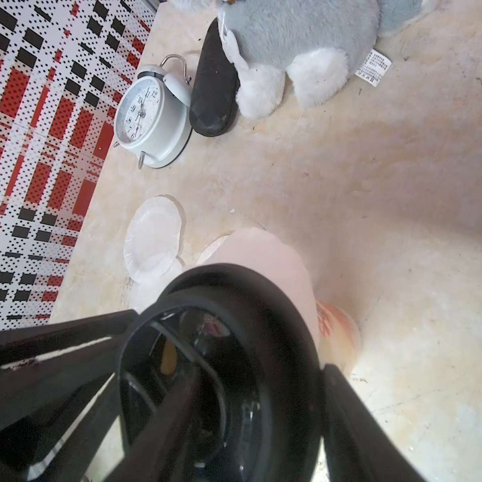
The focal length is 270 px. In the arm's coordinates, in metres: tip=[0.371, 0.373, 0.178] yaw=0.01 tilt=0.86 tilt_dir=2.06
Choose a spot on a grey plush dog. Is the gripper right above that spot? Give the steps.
Grey plush dog: at (305, 39)
Going straight down, the gripper lands at: (260, 390)
Error right in the picture ≈ -0.006 m (as if seen from straight overhead; perspective puts the point's pixel right of the landing spot)
Error up in the picture ≈ 0.252 m
Picture right, in the arm's axes = (cos(yaw), sin(yaw)) = (cos(0.01), sin(0.01)) = (1.000, 0.010)
Picture up, in the arm's axes = (-sin(yaw), cos(yaw)) = (-0.010, 1.000)
Move = error right · picture right + error up · picture up = -0.006 · (1.000, 0.010) + 0.252 · (-0.010, 1.000) = (-0.009, 0.252) m
New position = tip + move = (0.371, 0.373) + (-0.009, 0.252) = (0.362, 0.625) m
Distance to move = √((-0.009)² + 0.252²) = 0.252 m
Lined up (within 0.02 m)? 0.252 ≥ 0.02, so no
